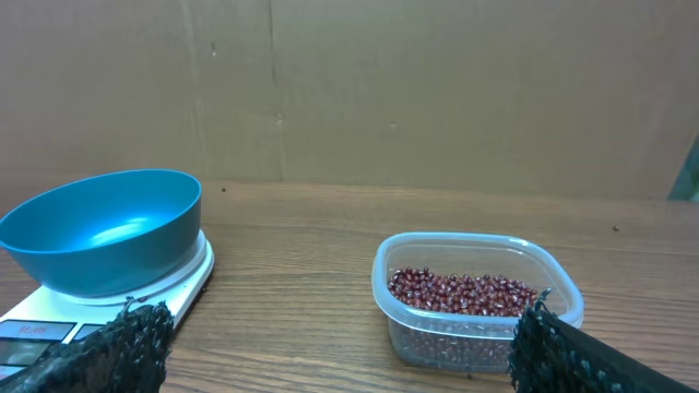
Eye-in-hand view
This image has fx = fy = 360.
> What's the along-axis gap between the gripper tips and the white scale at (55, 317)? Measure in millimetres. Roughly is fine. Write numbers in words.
One hundred sixty-six millimetres
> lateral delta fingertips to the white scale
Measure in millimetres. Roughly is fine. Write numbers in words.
Left two hundred sixty-one millimetres
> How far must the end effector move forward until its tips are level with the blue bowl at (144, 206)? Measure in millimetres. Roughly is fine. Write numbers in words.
Two hundred ninety-nine millimetres
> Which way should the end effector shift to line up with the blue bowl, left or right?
Left
